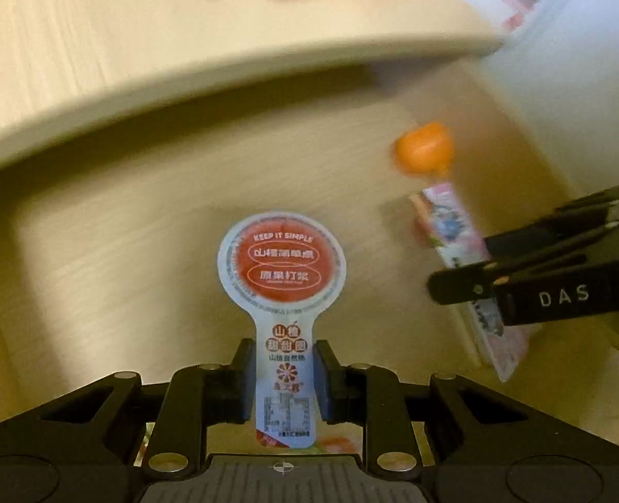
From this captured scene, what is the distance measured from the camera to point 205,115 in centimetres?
22.0

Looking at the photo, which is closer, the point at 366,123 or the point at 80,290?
the point at 80,290

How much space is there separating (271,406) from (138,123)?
0.173 metres

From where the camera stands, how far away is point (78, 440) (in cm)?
5.7

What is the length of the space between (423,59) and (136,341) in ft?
0.917

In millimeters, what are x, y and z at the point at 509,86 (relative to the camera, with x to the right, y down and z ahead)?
(164, -133, 262)

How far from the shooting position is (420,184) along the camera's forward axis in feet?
0.855

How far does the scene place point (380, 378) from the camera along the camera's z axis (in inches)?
3.68

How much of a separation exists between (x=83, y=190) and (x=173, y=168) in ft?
0.168

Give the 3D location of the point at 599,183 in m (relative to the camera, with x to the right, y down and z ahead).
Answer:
(0.233, -0.055, 0.241)

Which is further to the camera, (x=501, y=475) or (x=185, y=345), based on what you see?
(x=185, y=345)

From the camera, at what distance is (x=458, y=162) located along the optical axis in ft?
0.938

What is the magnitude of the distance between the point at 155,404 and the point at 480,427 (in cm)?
7.5

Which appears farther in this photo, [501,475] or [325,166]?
[325,166]

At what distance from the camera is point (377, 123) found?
270 mm

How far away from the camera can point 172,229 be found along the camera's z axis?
7.25 inches

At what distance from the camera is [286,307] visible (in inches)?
5.24

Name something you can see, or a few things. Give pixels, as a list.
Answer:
- paddle-shaped sachet [284,277]
